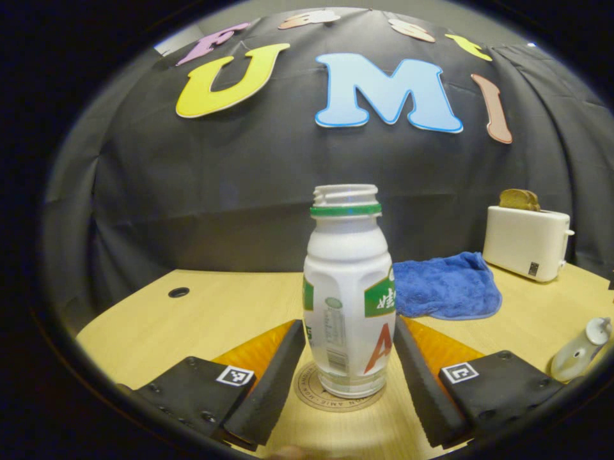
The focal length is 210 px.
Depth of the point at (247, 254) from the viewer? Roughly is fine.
about 488 mm
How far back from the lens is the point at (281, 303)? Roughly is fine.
about 359 mm
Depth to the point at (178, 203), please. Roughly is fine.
about 475 mm
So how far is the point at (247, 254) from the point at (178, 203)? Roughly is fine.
about 253 mm
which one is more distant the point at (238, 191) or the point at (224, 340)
the point at (238, 191)
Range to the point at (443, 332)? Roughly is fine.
about 193 mm
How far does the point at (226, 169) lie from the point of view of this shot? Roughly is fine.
about 442 mm
